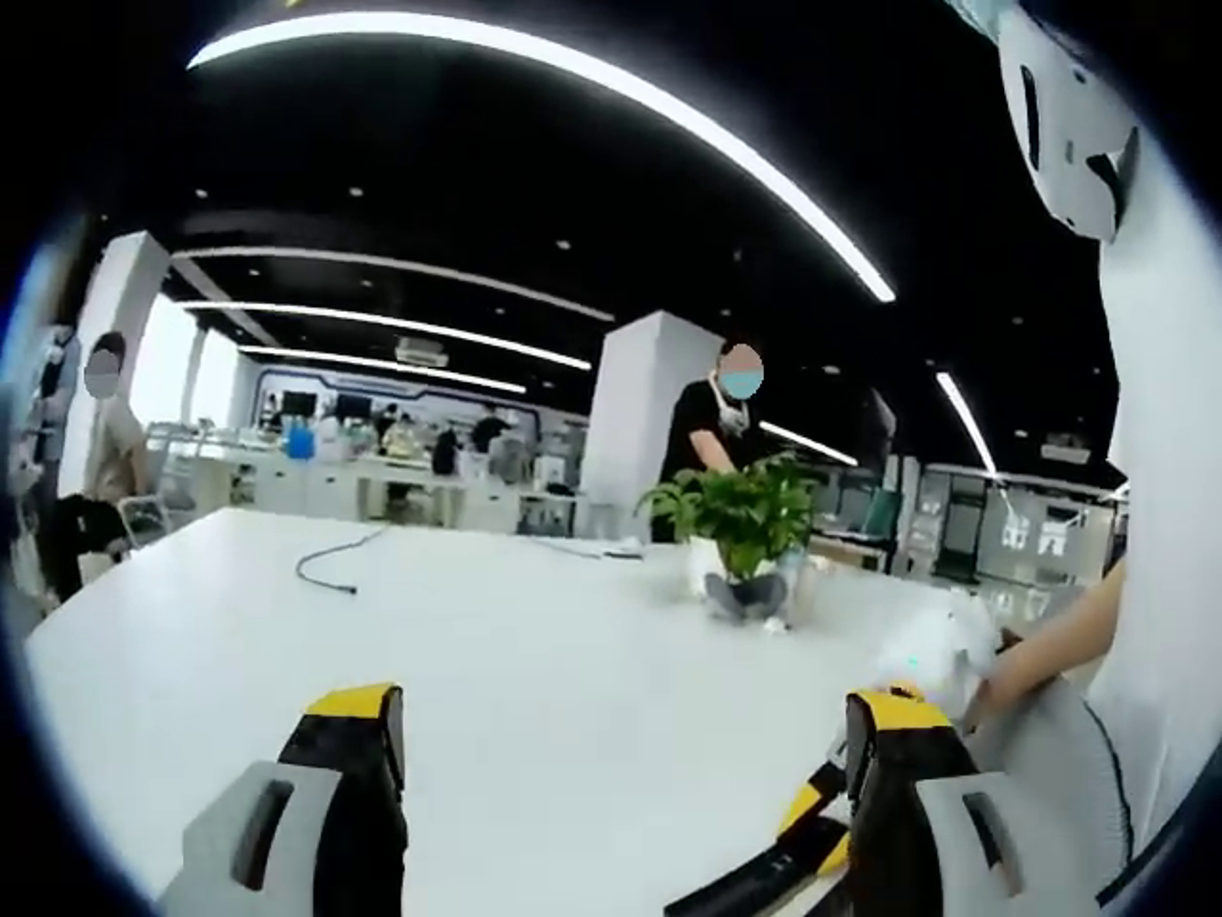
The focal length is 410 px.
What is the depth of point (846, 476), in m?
5.319
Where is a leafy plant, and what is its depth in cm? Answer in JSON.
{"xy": [753, 511], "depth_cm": 77.6}
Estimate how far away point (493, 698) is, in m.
0.362
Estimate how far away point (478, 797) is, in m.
0.220
